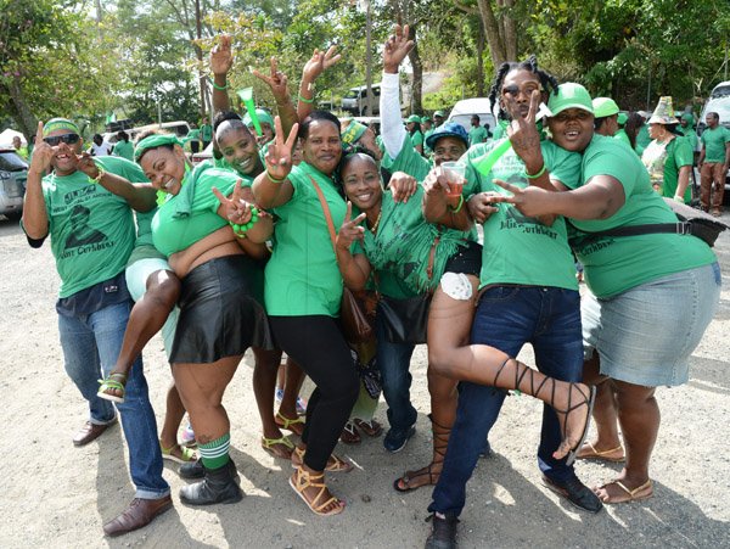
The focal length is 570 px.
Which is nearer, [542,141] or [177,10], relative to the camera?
[542,141]

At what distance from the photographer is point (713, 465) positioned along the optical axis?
3156 millimetres

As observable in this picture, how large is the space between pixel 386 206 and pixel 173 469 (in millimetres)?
2015

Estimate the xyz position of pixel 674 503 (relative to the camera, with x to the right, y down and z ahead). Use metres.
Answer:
(1.56, 1.15, 2.88)

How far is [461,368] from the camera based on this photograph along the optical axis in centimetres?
246

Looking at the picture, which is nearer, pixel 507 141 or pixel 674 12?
pixel 507 141

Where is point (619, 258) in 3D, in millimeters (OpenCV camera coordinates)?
(1169, -73, 2623)

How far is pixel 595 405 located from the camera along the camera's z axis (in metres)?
3.28

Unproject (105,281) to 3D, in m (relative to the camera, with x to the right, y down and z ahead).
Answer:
(-1.42, 0.04, 3.12)

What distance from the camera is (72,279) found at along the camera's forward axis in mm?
3148

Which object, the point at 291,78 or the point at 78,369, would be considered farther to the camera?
the point at 291,78

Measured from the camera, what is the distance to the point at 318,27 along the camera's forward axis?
76.4 feet

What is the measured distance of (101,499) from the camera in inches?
121

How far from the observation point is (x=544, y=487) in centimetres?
304

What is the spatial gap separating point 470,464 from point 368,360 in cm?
99

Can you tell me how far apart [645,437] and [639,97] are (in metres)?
20.4

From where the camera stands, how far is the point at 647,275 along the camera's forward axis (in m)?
2.59

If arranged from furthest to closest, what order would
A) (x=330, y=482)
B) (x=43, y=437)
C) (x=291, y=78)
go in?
(x=291, y=78), (x=43, y=437), (x=330, y=482)

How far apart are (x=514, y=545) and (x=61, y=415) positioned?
3.16 meters

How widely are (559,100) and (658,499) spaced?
2.05 m

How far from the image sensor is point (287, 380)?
143 inches

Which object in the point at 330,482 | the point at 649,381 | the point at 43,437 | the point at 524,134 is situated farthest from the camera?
the point at 43,437

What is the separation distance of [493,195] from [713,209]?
9777 mm
